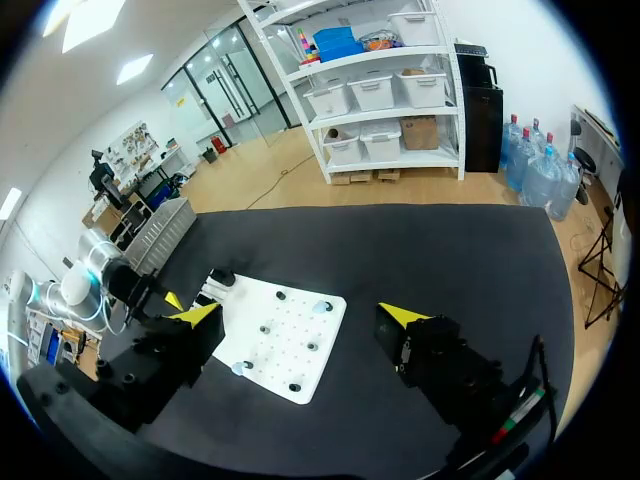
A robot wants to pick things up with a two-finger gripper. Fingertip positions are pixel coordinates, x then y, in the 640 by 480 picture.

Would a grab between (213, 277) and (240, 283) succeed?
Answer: Yes

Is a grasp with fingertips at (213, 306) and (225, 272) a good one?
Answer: No

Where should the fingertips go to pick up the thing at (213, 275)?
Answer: [[221, 298], [232, 264]]

